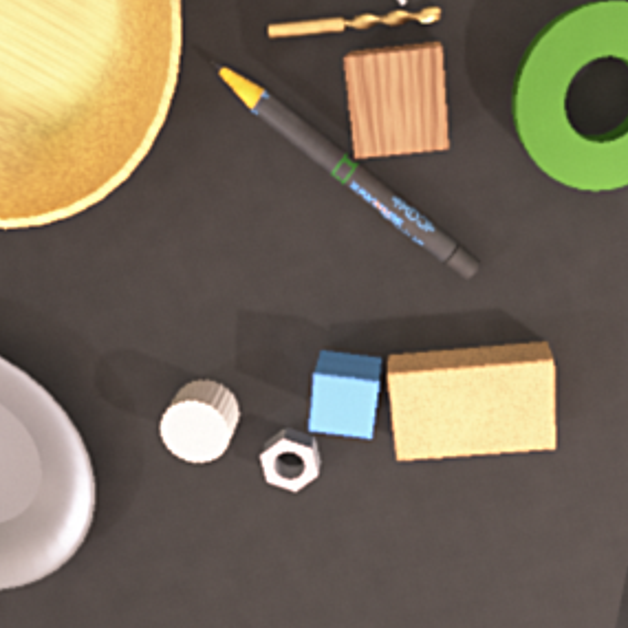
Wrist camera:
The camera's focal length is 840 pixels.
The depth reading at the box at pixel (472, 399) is 37.9 cm.
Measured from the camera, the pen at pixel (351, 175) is 36.5 cm away.
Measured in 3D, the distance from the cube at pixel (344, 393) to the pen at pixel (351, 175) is 9.4 cm.
